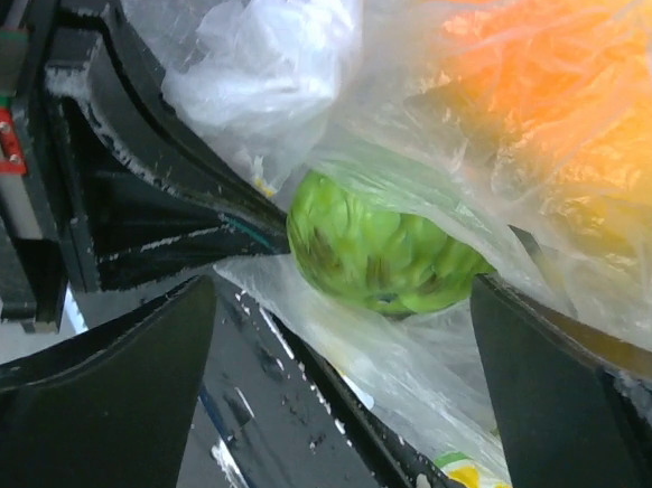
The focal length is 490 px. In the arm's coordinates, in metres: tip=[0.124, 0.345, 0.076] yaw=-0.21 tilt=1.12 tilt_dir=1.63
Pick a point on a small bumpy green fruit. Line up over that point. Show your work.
Small bumpy green fruit: pixel (379, 252)
Where the gripper would land: (365, 286)
Error right in the picture ≈ 0.008 m
Error up in the picture ≈ 0.010 m
Picture right, in the arm's axes = (cos(yaw), sin(yaw)) = (cos(-0.21), sin(-0.21)) = (0.978, -0.208)
Picture up, in the arm's axes = (-sin(yaw), cos(yaw)) = (0.208, 0.978)
Move = error right × picture right + error up × picture up = 0.008 × (0.978, -0.208) + 0.010 × (0.208, 0.978) = (0.010, 0.008) m
Goal = tip + move = (0.124, 0.345) + (0.010, 0.008) = (0.134, 0.353) m
Distance to move = √(0.010² + 0.008²) = 0.013 m
Lined up before the move (within 0.02 m)? 0.013 < 0.02, so yes
